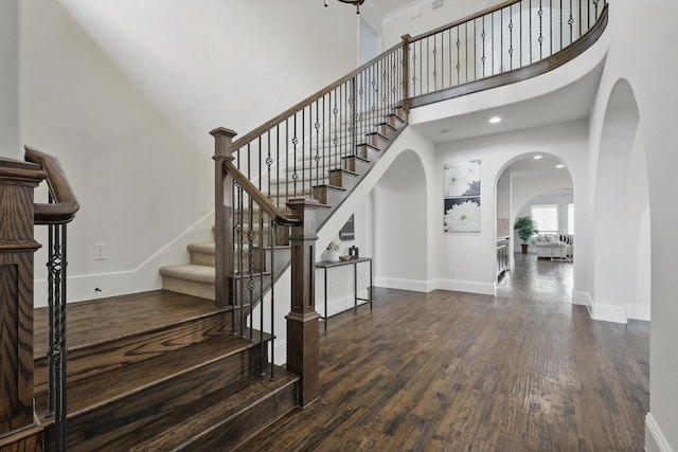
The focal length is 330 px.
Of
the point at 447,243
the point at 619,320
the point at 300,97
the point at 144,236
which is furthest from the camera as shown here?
the point at 447,243

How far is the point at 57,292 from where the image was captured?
121 cm

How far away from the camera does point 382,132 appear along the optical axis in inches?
165

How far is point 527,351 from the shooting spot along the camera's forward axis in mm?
2963

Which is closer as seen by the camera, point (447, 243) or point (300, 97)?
point (300, 97)

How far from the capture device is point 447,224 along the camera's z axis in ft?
18.8

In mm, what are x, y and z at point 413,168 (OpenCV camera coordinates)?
(1281, -981, 5613)

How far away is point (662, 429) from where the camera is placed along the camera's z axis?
1.50m

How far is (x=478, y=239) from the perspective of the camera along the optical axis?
5.43 m

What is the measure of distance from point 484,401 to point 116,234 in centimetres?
314

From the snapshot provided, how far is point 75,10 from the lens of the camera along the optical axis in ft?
8.46

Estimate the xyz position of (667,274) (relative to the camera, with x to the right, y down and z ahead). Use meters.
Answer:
(1.48, 0.22, 1.48)

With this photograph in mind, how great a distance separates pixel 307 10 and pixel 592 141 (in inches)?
173

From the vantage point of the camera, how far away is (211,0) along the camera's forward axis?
11.7 ft

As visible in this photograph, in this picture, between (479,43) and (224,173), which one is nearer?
(224,173)

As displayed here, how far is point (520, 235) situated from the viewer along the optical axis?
13.4m

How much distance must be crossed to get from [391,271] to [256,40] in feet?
13.6

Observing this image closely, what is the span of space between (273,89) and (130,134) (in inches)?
79.8

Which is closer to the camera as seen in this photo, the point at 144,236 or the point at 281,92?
the point at 144,236

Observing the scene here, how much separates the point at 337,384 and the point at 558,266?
371 inches

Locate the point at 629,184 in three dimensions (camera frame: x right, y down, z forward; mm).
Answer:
(3227, -458, 3631)

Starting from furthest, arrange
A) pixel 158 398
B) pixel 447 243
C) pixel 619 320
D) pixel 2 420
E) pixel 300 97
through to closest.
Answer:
1. pixel 447 243
2. pixel 300 97
3. pixel 619 320
4. pixel 158 398
5. pixel 2 420

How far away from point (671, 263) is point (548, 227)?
1493cm
